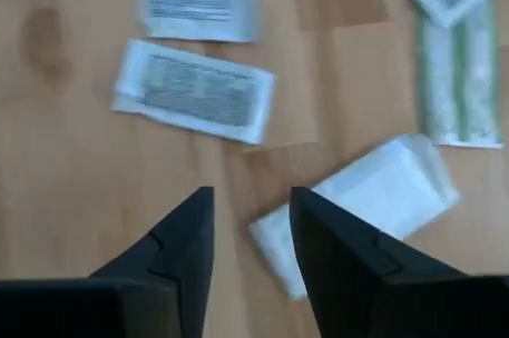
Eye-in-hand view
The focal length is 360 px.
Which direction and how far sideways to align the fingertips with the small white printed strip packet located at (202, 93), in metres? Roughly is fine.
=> I'd say 0.02 m to the left.
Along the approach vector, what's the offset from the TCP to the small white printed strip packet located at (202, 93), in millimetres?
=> 55 mm ahead.
